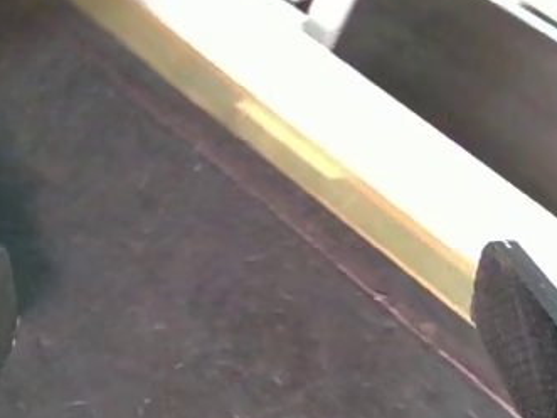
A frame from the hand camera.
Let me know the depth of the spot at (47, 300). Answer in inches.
Its depth is about 12.8 inches.
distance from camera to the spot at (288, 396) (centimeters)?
Close to 34.5 centimeters.
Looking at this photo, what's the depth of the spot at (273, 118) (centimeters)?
Maybe 47.9 centimeters.
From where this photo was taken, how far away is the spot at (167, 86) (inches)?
About 17.9 inches from the camera.
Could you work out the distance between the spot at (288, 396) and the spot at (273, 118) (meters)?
My estimate is 0.199 meters.
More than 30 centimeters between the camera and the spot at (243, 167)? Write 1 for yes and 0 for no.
1
